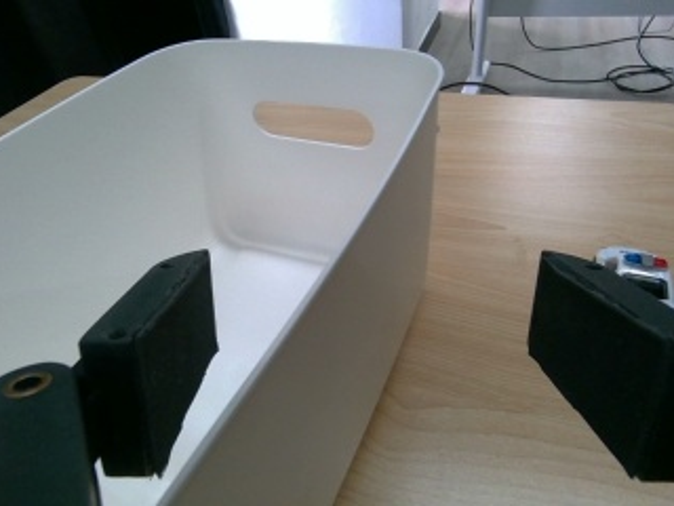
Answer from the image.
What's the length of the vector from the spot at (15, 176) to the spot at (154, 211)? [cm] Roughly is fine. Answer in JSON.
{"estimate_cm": 9}
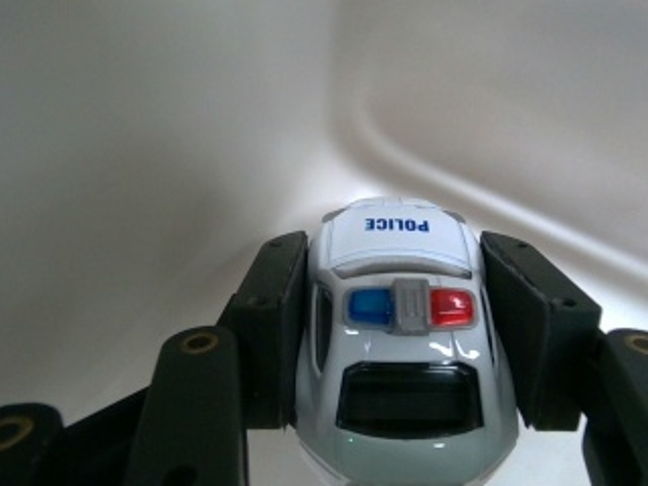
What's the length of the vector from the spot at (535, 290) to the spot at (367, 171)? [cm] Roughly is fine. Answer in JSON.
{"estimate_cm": 7}
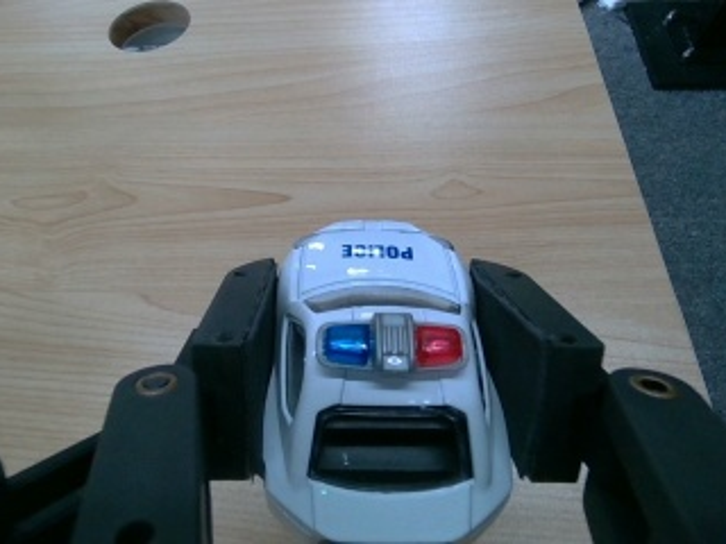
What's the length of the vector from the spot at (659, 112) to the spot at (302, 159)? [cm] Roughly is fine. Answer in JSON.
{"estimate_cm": 116}
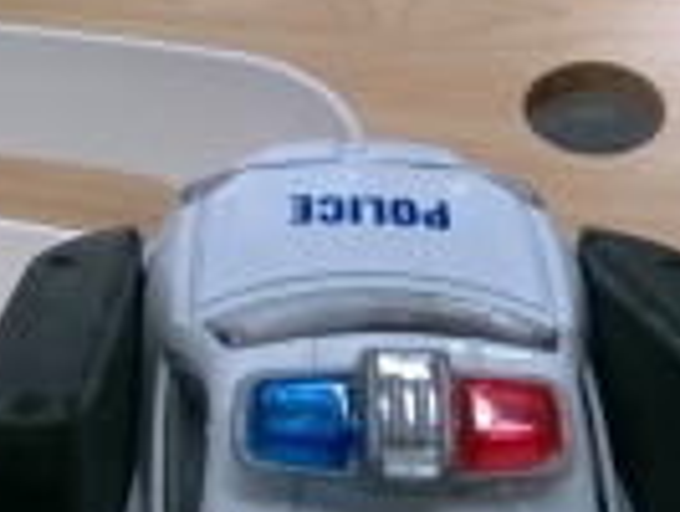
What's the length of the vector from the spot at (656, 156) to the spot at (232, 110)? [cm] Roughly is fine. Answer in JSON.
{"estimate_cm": 22}
